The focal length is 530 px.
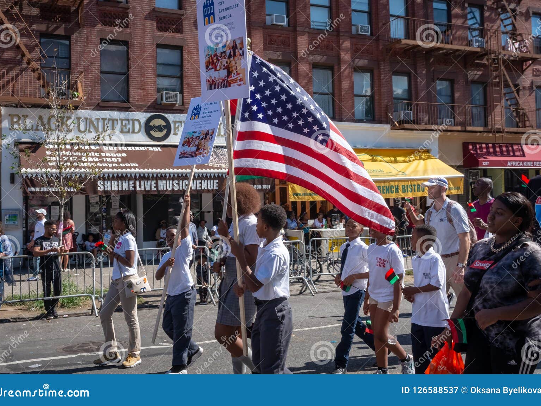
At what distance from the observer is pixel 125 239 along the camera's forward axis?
6438 millimetres

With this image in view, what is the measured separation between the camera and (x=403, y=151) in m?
23.0

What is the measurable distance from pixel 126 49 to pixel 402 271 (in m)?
15.7

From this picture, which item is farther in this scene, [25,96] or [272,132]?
[25,96]

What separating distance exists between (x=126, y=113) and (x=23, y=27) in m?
4.07

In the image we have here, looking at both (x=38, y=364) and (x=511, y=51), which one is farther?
(x=511, y=51)

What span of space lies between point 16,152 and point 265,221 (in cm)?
1397

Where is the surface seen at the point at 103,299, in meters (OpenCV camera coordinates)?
(-3.29, 1.89, 10.45)

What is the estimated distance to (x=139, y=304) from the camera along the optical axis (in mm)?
10876

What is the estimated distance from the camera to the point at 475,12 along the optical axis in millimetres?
24700

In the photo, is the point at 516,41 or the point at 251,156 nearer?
the point at 251,156

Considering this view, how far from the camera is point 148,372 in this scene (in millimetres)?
6075

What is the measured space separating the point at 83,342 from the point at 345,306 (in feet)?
13.5

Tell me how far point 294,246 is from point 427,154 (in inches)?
512

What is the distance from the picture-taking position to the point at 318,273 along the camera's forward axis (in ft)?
42.2

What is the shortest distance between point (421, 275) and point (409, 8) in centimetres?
2074

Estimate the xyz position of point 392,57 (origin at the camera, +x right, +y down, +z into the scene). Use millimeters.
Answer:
(5205, -6205, 22748)

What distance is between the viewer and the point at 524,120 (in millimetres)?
25402

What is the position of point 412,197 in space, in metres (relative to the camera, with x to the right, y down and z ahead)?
(6.20, -0.24, 23.25)

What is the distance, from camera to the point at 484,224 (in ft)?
22.7

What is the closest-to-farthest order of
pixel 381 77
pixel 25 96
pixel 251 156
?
pixel 251 156, pixel 25 96, pixel 381 77

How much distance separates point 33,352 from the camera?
7232 millimetres

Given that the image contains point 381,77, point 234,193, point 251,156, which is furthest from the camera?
point 381,77
